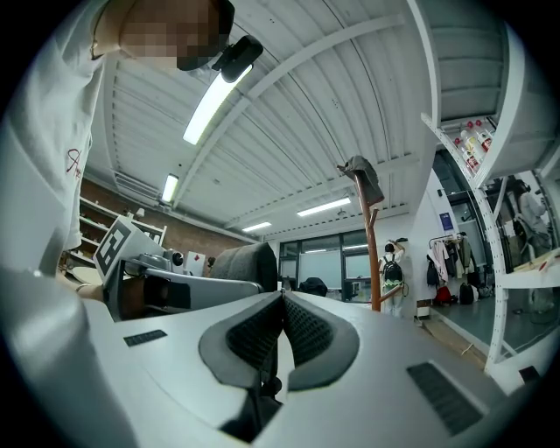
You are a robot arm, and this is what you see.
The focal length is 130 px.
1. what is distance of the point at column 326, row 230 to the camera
I'd say 411.5 centimetres.
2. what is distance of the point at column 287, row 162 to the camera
I'd say 209.6 centimetres.
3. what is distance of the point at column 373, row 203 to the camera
I'd say 52.3 centimetres.
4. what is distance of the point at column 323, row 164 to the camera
I'd say 206.6 centimetres.
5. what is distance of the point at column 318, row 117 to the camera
I'd say 135.8 centimetres.
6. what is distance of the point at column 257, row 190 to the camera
I'd say 286.6 centimetres.
